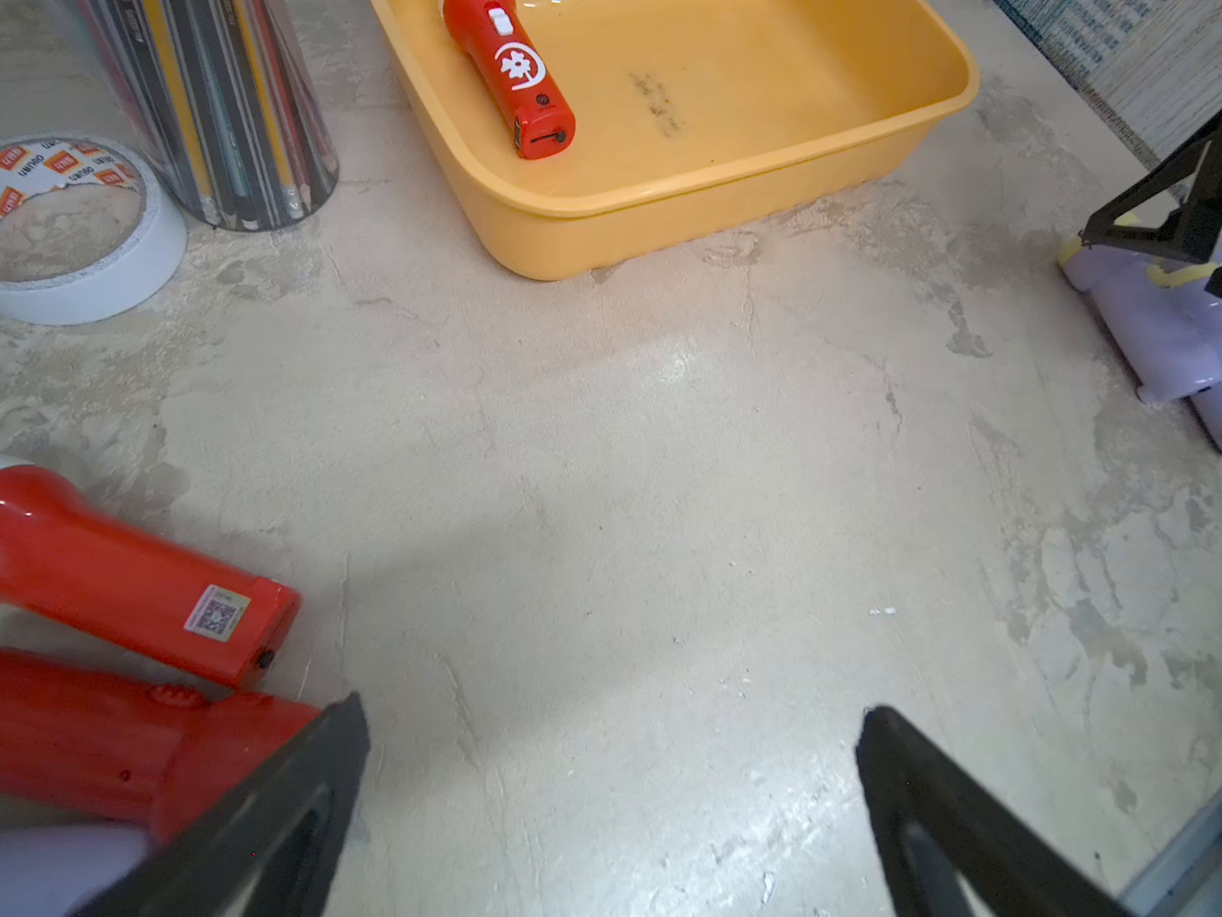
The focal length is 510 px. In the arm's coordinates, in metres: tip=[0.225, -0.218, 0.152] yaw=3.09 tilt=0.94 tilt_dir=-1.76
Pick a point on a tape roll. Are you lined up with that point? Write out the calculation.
Tape roll: at (37, 163)
Where the gripper would land if lowered vertically: (560, 723)
Error right in the image: about -0.272 m
Error up in the image: about 0.232 m
Image right, in the arm's axes = (cos(yaw), sin(yaw)) = (cos(3.09), sin(3.09)) = (-0.999, 0.052)
Image up, in the arm's axes = (-sin(yaw), cos(yaw)) = (-0.052, -0.999)
Move = error right * image right + error up * image up = -0.272 * (-0.999, 0.052) + 0.232 * (-0.052, -0.999) = (0.260, -0.246) m
Target = tip + move = (0.225, -0.218) + (0.260, -0.246) = (0.485, -0.464) m
Distance to move = sqrt(0.260^2 + (-0.246)^2) = 0.358 m
Lined up (within 0.02 m)? 0.358 >= 0.02, so no
